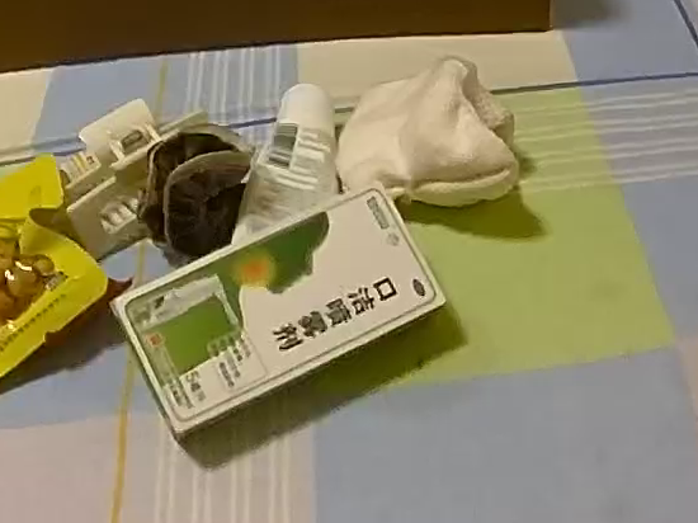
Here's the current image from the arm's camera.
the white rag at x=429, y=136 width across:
8.2 cm
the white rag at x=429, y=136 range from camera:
38.4 cm
